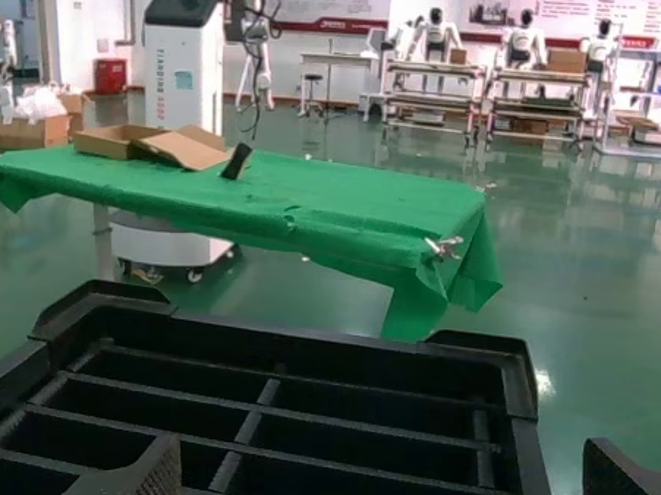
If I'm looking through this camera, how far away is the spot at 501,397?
14.5 inches

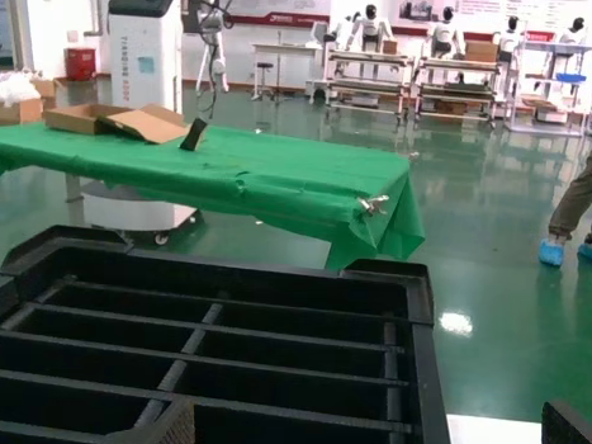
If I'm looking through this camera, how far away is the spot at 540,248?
102.8 inches

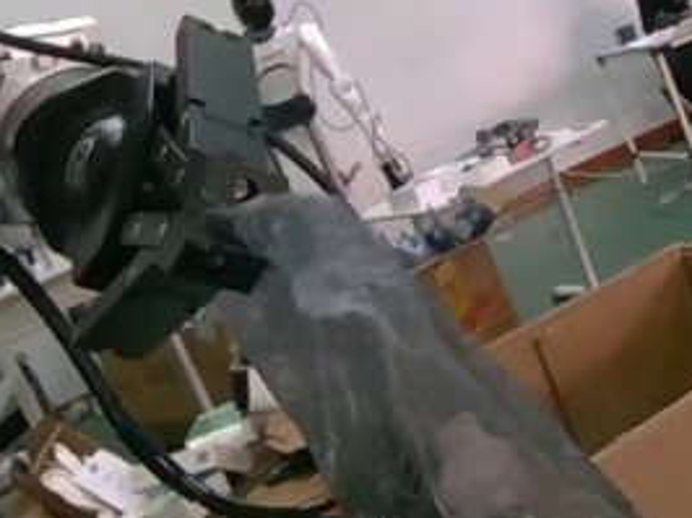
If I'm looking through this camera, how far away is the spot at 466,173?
118.9 inches

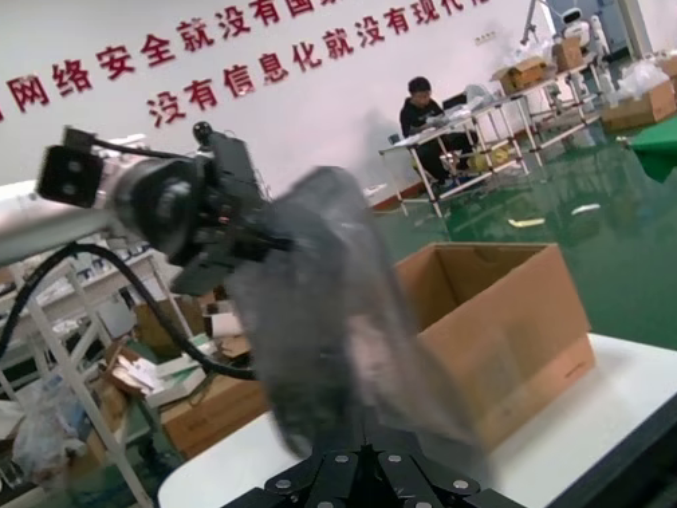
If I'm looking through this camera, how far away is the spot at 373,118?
207.0 inches

